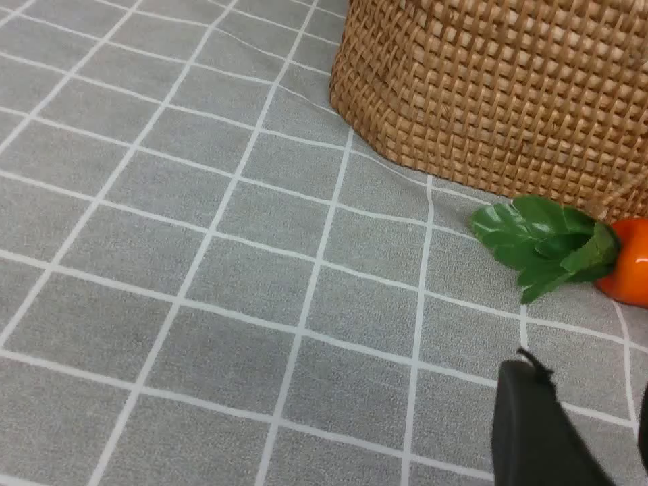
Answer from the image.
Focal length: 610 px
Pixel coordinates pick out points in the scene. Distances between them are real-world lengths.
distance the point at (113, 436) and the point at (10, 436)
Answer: 0.030 meters
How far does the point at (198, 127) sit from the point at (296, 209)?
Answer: 0.072 meters
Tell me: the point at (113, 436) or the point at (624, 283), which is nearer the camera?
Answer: the point at (113, 436)
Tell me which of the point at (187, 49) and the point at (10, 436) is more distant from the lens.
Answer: the point at (187, 49)
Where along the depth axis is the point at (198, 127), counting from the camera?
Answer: 0.317 meters
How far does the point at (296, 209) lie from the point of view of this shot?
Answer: 0.292 meters
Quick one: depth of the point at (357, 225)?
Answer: 0.293 meters
